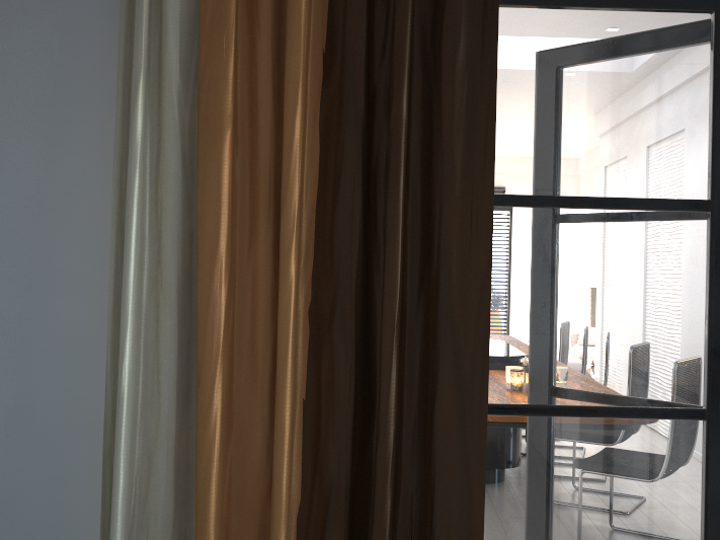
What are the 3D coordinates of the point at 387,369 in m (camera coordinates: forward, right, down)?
(1.83, 0.06, 0.20)

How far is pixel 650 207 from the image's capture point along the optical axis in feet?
7.16

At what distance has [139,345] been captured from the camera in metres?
1.93

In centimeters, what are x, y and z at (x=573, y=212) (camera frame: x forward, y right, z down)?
(219, 53, -14)

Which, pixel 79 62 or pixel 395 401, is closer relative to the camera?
pixel 395 401

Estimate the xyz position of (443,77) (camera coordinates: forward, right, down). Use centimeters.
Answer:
(184, 17, -40)

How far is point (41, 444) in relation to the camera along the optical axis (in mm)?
2008

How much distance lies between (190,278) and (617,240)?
3.38 ft

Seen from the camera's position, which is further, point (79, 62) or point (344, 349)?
point (79, 62)

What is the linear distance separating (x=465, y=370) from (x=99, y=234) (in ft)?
2.81

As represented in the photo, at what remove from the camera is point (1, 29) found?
201cm

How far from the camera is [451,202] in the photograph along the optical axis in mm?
1824

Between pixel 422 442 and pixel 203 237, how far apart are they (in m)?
0.62

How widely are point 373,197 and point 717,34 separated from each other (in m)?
0.98

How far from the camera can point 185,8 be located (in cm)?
195

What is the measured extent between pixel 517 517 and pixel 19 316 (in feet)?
4.12

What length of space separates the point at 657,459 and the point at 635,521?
161 millimetres

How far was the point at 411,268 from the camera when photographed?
1.88m

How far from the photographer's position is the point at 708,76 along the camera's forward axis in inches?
85.9

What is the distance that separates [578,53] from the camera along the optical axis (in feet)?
7.19
